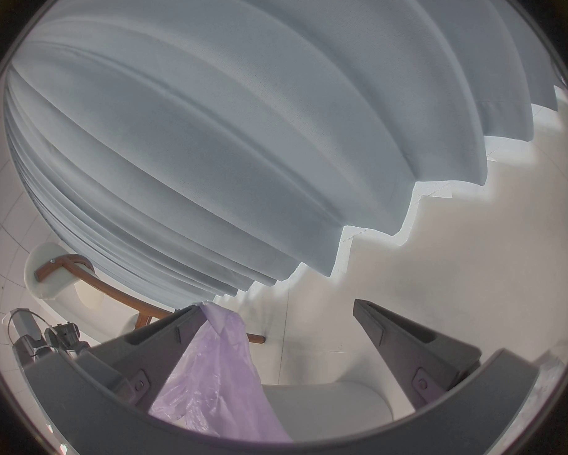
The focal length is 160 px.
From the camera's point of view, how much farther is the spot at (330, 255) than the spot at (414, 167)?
12.1 centimetres
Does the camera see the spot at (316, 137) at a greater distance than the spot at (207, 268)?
no
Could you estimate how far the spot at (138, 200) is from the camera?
31.0 centimetres
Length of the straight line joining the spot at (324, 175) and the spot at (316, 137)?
8.1 centimetres
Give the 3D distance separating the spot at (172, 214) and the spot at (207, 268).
30.1 centimetres
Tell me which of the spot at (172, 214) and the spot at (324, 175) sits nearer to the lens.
the spot at (324, 175)
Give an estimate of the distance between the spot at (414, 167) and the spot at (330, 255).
27.7 centimetres
